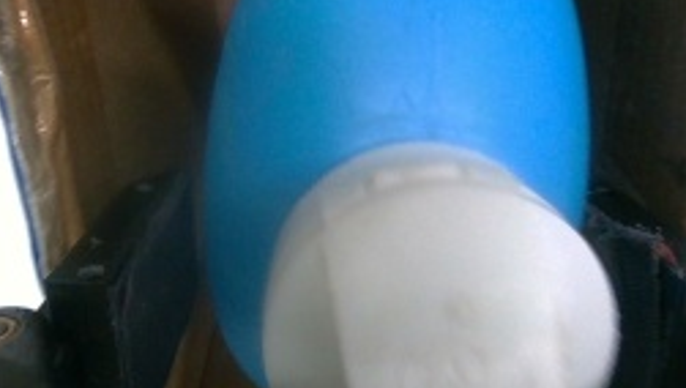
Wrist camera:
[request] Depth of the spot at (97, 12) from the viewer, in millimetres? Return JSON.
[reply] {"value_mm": 97}
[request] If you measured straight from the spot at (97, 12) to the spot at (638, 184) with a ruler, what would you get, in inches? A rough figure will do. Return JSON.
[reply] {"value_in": 3}
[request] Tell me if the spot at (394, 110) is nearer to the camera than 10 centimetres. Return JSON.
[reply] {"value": true}
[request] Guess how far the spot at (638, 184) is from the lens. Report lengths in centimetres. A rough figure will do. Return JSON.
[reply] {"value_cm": 8}
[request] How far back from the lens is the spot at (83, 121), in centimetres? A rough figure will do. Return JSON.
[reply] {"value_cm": 9}
